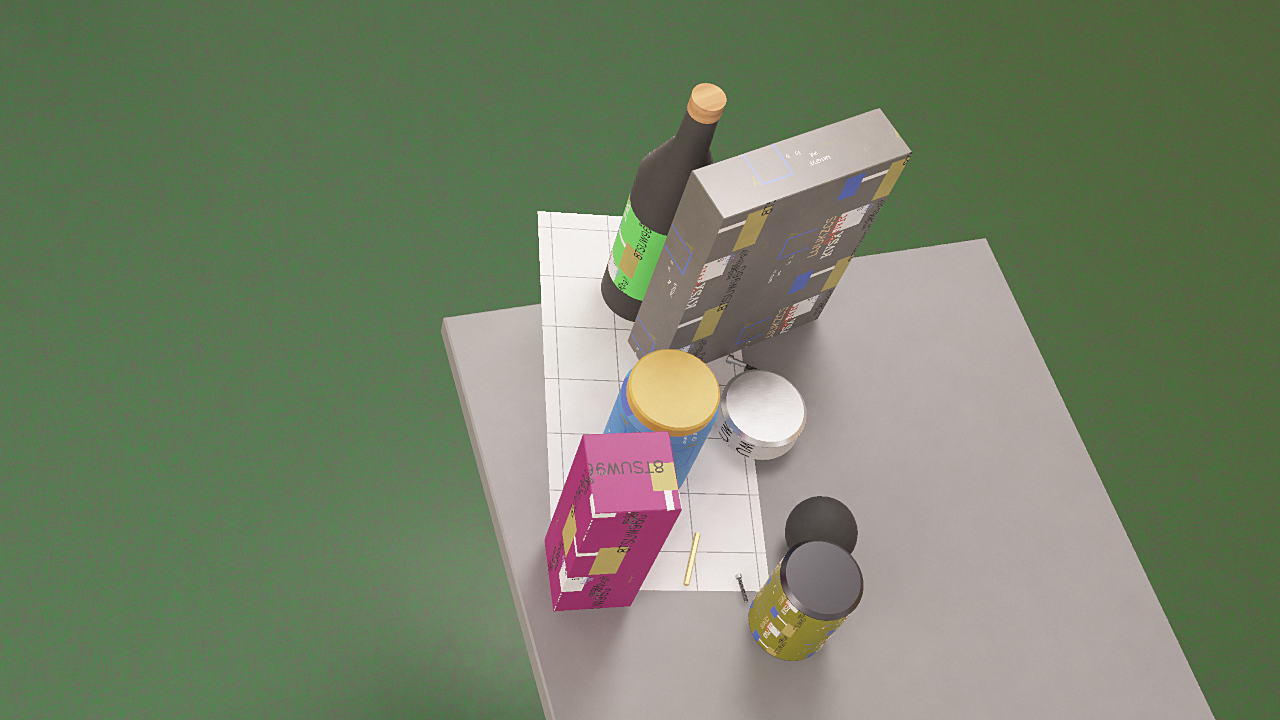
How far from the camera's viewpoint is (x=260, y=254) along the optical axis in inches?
91.16

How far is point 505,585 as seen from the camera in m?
2.121

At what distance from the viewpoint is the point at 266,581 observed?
205.4cm

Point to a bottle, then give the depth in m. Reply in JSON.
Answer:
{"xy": [658, 202], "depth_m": 1.334}

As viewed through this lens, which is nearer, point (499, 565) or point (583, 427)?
point (583, 427)

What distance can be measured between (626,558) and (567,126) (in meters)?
1.452

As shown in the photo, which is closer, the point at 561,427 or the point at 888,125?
the point at 888,125

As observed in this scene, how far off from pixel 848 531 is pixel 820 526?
27 mm

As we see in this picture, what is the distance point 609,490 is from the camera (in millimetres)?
1157

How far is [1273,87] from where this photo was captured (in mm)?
2985

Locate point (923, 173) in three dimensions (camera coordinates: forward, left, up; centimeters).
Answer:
(267.9, -50.8, 33.4)

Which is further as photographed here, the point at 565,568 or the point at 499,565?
the point at 499,565

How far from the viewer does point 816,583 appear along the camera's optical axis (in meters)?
1.262

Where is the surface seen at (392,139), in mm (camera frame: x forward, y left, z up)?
(2479, 410, 365)

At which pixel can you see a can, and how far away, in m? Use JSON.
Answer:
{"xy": [760, 414], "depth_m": 1.425}

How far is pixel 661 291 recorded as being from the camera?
1.373 m

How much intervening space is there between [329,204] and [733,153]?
2.313 ft

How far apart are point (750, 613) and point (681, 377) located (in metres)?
0.227

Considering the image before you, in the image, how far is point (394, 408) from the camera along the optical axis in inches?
87.69
